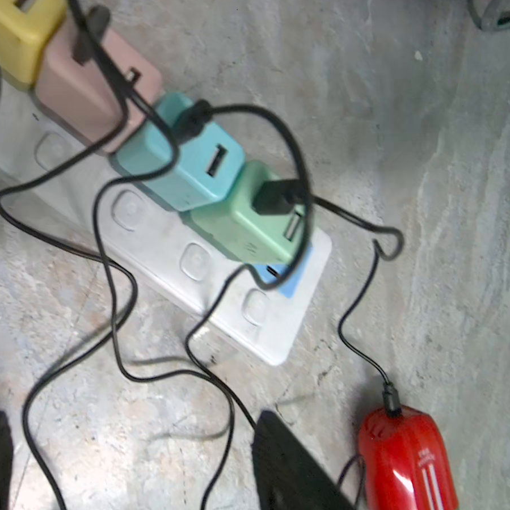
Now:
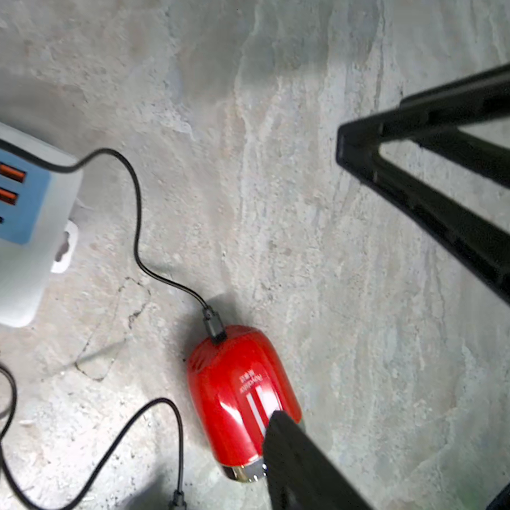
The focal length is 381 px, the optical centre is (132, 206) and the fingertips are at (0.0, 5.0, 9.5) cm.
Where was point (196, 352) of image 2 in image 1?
[370, 420]
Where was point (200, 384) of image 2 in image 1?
[377, 449]
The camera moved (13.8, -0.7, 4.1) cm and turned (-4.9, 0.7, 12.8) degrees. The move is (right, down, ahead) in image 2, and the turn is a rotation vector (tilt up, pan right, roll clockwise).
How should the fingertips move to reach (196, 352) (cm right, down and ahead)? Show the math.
Same point in image 1: (370, 420)
Lens distortion: small
With the camera's turn undone = (370, 420) rotated by (4.9, -0.7, -12.8) degrees = (391, 324)
Disparity in x = 391 - 196 = 195 px
Pixels from centre = 391 - 132 = 259 px
Depth = (focal length * move right - pixels from centre * move ahead) / disparity = (381 * 13.8 - 259 * 4.1) / 195 = (5257.8 - 1061.9) / 195 = 4195.9 / 195 = 21.5 cm
Right of the camera ≈ 3.6 cm
Down from the camera ≈ 7.7 cm
From the fingertips = (right, down, depth) - fingertips = (3.6, 7.7, 21.5) - (0.0, 5.0, 9.5) = (3.6, 2.7, 12.0) cm
Would closing now pinch that exact spot? no
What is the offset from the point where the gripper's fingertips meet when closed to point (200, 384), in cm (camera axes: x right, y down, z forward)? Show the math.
Same point in image 1: (377, 449)
Lens distortion: small
With the camera's turn undone = (377, 449) rotated by (4.9, -0.7, -12.8) degrees = (402, 348)
Disparity in x = 402 - 200 = 202 px
Pixels from centre = 402 - 132 = 270 px
Depth = (focal length * move right - pixels from centre * move ahead) / disparity = (381 * 13.8 - 270 * 4.1) / 202 = (5257.8 - 1107) / 202 = 4150.8 / 202 = 20.5 cm
Right of the camera ≈ 3.6 cm
Down from the camera ≈ 8.9 cm
From the fingertips = (right, down, depth) - fingertips = (3.6, 8.9, 20.5) - (0.0, 5.0, 9.5) = (3.6, 3.9, 11.0) cm
Would closing now pinch that exact spot? no
